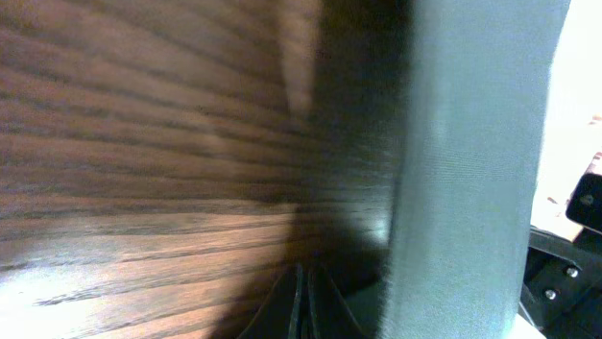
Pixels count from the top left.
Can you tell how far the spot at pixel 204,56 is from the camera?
7 centimeters.
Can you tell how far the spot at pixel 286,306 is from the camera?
7 centimeters.
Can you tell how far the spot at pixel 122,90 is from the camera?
7 centimeters.
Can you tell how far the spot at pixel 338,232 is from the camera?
16 centimeters.
